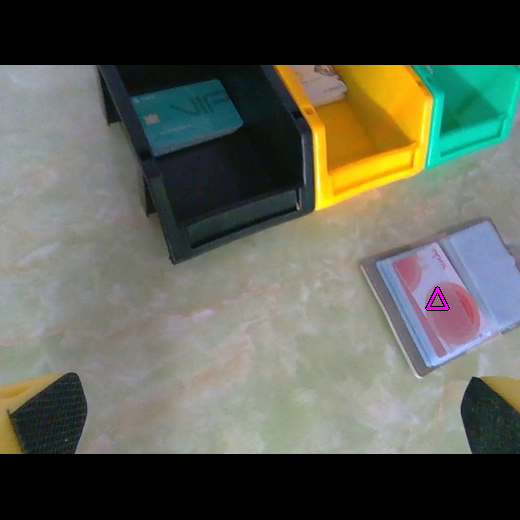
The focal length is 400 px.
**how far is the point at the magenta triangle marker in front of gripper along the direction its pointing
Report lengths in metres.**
about 0.204 metres

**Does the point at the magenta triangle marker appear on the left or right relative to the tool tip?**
right

